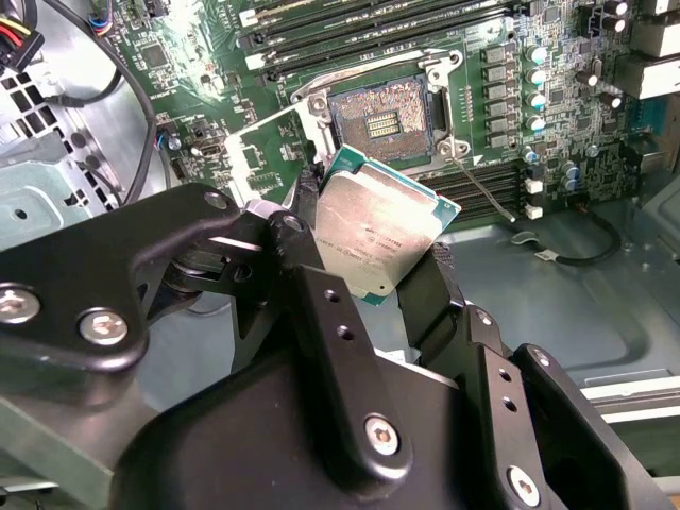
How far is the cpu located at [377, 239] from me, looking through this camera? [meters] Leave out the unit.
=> 0.143
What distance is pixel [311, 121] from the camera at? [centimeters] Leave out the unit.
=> 25.6
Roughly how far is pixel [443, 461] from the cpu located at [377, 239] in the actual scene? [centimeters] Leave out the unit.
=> 8.2
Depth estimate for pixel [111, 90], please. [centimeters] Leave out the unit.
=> 26.0
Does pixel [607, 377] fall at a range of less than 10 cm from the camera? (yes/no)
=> no
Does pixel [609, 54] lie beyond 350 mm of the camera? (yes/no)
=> no
